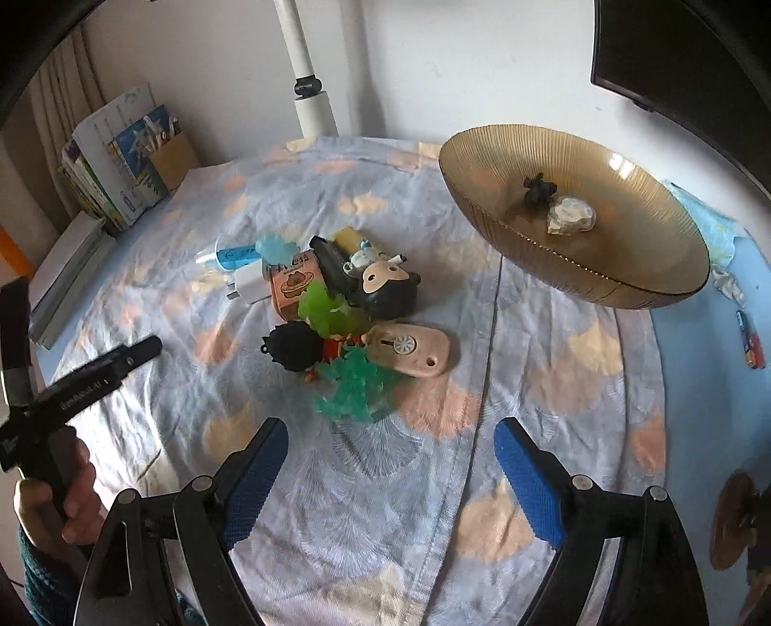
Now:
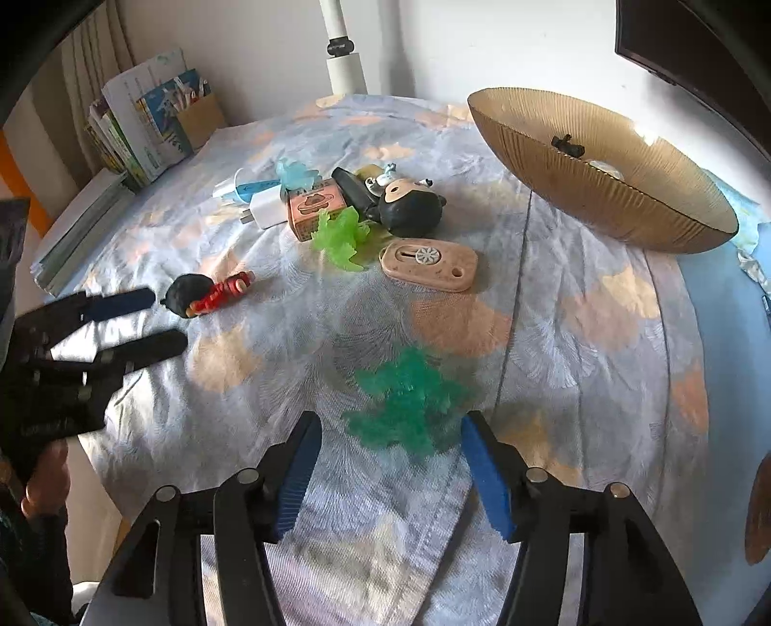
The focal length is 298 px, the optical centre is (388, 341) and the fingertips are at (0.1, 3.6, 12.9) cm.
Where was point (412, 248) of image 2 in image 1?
[390, 336]
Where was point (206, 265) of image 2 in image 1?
[202, 342]
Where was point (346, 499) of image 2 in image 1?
[356, 554]
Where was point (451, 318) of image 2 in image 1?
[429, 401]
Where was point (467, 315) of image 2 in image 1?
[442, 398]
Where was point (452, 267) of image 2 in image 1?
[426, 356]
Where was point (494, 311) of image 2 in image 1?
[466, 392]
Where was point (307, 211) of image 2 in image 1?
[290, 294]
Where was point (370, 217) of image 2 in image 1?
[350, 304]
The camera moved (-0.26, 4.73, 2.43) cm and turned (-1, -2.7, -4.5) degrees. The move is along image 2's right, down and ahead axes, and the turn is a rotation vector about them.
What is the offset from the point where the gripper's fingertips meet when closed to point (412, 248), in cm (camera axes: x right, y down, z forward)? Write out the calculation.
In image 1: (390, 336)
Lens distortion: small
Without the rotation = (390, 336) rotated by (1, 2.7, 4.5) degrees = (405, 332)
Parallax in y = 332 - 248 = 84 px
Pixels from centre = 332 - 341 = -9 px
Depth = (focal length * move down - pixels from centre * move ahead) / parallax = (298 * 4.73 - (-9) * 2.43) / 84 = (1409.54 - (-21.87)) / 84 = 1431.41 / 84 = 17.0 cm
Right of the camera ~ 1.4 cm
Down from the camera ~ -5.5 cm
From the fingertips = (right, down, depth) - fingertips = (1.4, -5.5, 17.0) - (0.1, 3.6, 12.9) = (1.3, -9.1, 4.1) cm
Between the fingers? no
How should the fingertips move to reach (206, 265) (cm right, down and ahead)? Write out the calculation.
In image 1: (202, 342)
Lens distortion: too large to triangulate
Estimated depth ~ 20.7 cm
Right of the camera ~ -15.0 cm
Down from the camera ~ -6.3 cm
From the fingertips = (right, down, depth) - fingertips = (-15.0, -6.3, 20.7) - (0.1, 3.6, 12.9) = (-15.1, -9.9, 7.8) cm
Between the fingers? no
